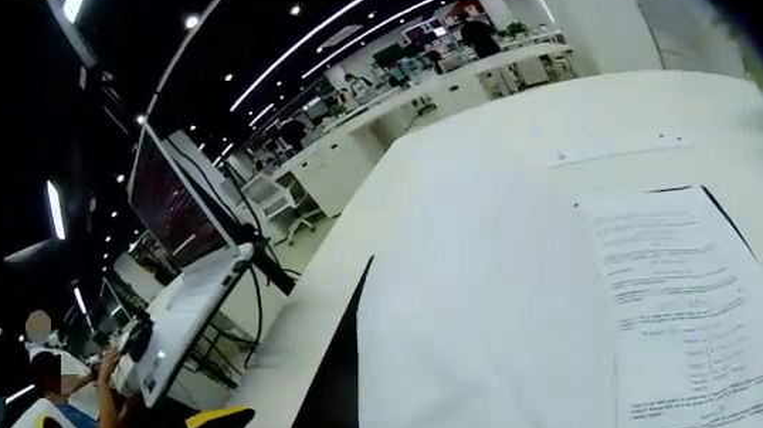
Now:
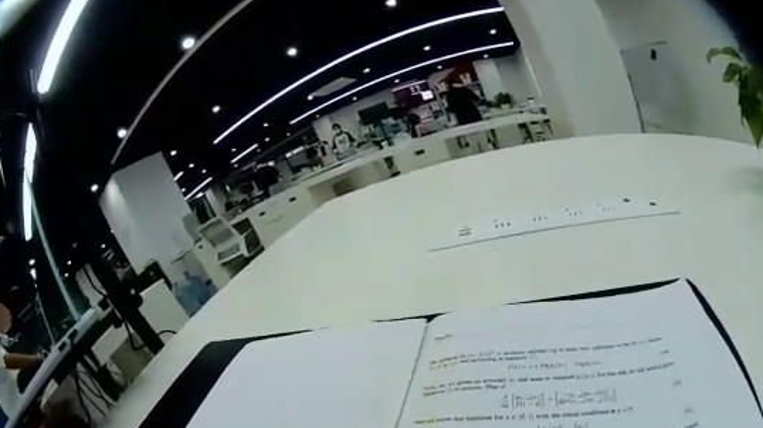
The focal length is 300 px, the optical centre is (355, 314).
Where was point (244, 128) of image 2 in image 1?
[259, 90]
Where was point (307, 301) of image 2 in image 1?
[458, 208]
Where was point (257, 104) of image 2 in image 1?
[268, 65]
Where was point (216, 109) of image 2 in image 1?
[228, 78]
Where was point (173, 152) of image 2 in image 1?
[193, 127]
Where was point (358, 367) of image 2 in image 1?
[541, 233]
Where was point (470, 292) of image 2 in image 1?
[581, 192]
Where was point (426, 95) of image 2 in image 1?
[438, 32]
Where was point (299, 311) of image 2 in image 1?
[457, 215]
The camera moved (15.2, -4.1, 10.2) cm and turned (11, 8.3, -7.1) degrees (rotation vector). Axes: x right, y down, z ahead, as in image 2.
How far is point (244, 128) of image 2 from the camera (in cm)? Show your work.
Match in image 1: (259, 90)
Lens distortion: too large to triangulate
Depth ≈ 467.6 cm
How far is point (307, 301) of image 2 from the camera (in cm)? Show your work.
Match in image 1: (458, 208)
Lens distortion: too large to triangulate
Depth ≈ 32.4 cm
